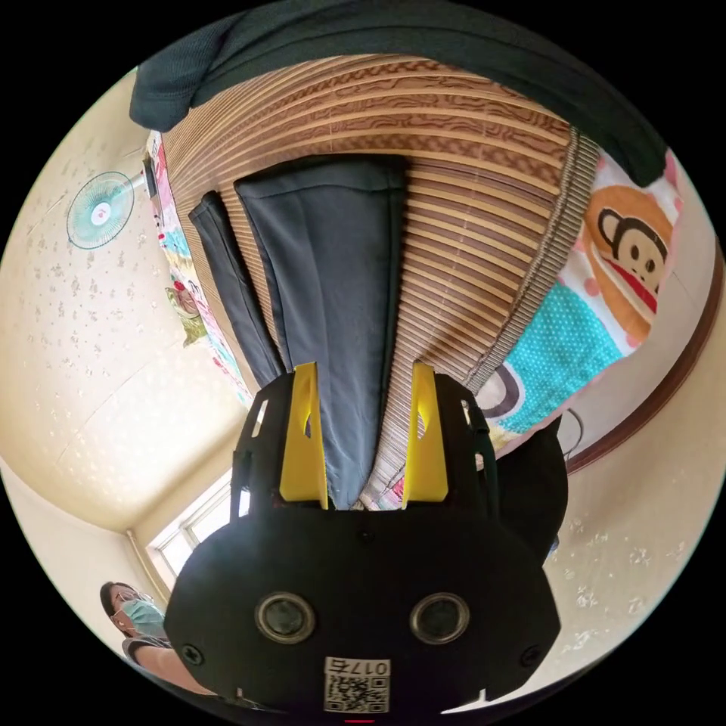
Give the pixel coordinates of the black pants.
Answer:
[333,280]

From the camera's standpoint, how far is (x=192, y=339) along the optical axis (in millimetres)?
948

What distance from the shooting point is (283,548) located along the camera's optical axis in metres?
0.04

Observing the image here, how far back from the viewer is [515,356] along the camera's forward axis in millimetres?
102

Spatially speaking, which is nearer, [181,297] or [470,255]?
[470,255]

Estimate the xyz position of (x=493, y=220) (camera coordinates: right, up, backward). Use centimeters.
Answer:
(5.6, 6.6, -6.8)

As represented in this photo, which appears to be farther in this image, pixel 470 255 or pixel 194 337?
pixel 194 337

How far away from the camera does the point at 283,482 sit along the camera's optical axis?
6.2 cm

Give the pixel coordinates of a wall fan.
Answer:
(100,210)

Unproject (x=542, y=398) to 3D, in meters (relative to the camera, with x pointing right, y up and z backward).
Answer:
(0.107, -0.016, -0.100)

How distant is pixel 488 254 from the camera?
0.264 ft

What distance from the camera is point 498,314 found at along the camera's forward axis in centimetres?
9.4

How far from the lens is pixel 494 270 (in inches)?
3.26

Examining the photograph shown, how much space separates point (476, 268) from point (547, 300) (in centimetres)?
3.9

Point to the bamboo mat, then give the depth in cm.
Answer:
(469,249), 8.5 cm

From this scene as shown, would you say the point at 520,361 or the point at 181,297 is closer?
the point at 520,361

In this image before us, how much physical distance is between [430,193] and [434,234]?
0.02 m

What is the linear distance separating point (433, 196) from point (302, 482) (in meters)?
0.13

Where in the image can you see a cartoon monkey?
[628,242]

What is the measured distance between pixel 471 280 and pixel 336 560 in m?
0.12

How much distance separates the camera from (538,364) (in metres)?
0.09
